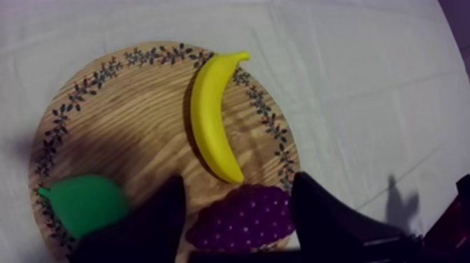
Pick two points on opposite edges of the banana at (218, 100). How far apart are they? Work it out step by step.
Actual size: about 13.7 cm
Endpoints: (215, 172), (221, 54)
Size in pixels = sqrt((221 - 215)^2 + (172 - 54)^2) = 118 px
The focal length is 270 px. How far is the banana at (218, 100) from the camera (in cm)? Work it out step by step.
Distance from the camera = focal length * actual size / size in pixels = 270 * 13.7 / 118 = 31.3 cm
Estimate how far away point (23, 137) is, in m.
0.239
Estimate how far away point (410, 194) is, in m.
0.446
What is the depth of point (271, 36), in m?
0.385
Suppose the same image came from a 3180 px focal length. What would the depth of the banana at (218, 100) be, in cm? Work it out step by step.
Distance from the camera = focal length * actual size / size in pixels = 3180 * 13.7 / 118 = 369.2 cm
